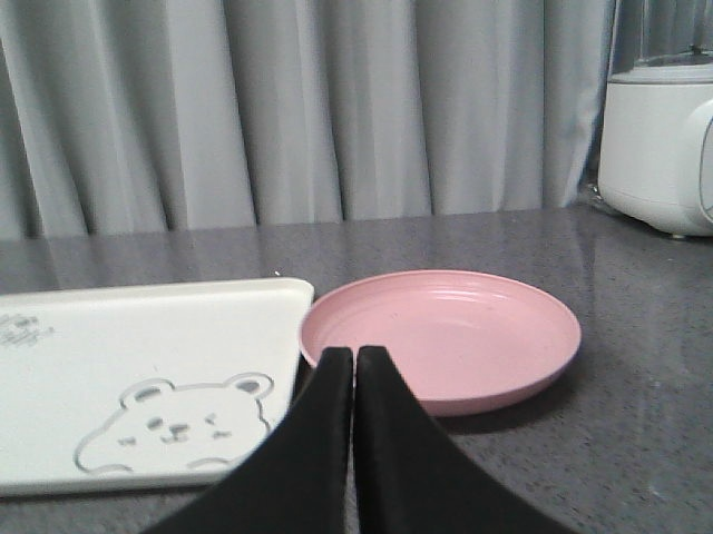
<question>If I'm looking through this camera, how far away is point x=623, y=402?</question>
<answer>Looks like 13.4in.</answer>
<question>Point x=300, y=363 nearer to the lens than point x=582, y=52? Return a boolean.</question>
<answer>True</answer>
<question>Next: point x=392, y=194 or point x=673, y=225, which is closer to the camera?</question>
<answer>Point x=673, y=225 is in front.</answer>
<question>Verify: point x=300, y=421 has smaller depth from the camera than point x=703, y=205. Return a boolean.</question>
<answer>True</answer>
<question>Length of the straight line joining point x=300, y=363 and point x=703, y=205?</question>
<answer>I get 17.3in.</answer>
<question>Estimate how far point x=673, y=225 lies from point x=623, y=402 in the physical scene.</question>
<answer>Around 13.3in, point to point.</answer>
